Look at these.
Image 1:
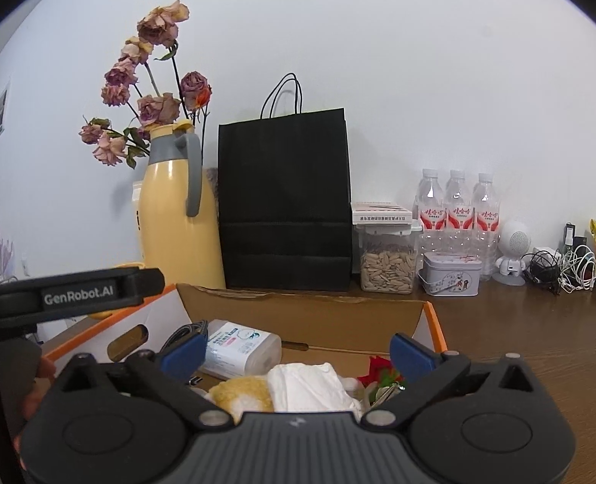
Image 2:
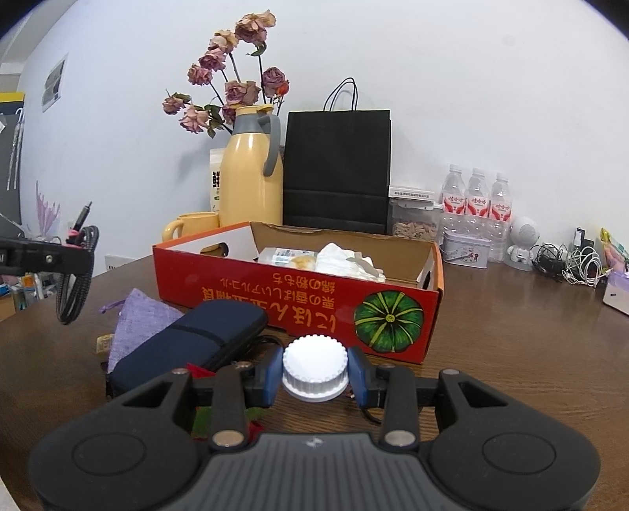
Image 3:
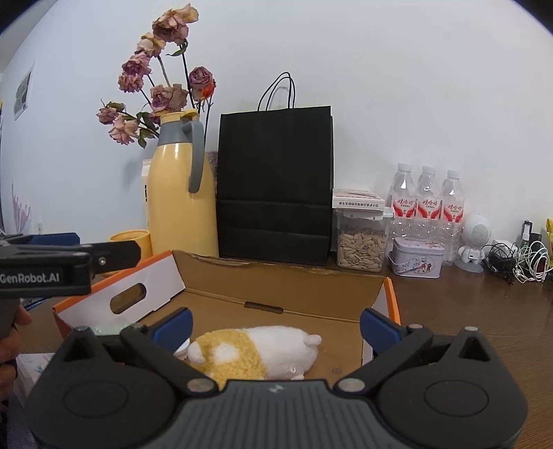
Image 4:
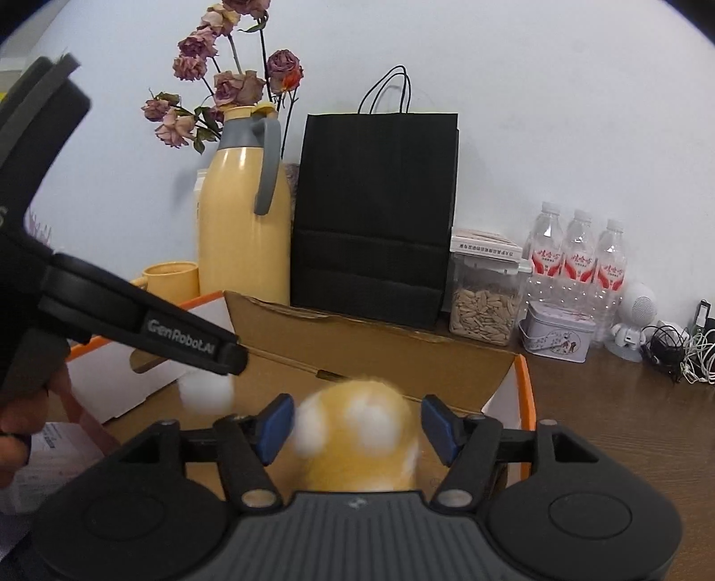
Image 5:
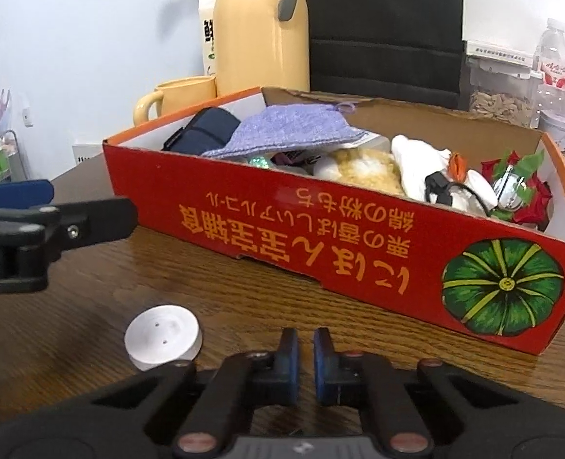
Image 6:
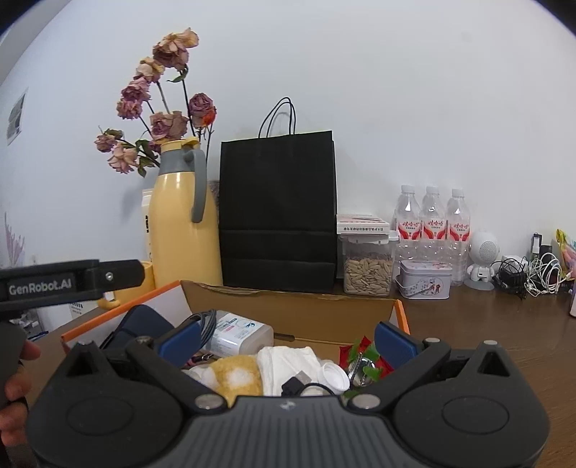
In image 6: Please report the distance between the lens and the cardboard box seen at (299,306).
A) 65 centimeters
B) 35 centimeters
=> B)
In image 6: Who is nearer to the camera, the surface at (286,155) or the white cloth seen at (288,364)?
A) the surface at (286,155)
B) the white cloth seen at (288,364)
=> B)
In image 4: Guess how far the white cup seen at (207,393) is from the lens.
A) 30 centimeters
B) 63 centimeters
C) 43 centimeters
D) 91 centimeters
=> A)
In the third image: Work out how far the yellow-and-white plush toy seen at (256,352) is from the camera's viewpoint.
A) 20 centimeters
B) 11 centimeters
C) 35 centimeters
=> A)
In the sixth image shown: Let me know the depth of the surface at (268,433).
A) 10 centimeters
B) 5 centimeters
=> B)
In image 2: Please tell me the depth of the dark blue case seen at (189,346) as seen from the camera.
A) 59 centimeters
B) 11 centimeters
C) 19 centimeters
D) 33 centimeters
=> C)
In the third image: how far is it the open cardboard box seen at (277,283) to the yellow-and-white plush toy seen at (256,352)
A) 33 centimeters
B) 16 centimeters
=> B)
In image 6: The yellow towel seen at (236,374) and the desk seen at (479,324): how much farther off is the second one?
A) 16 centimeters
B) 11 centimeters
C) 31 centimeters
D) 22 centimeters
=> A)
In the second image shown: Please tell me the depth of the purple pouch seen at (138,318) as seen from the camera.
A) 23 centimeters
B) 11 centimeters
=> A)
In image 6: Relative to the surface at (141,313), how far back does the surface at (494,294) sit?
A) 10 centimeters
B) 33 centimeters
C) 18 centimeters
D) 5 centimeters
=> C)
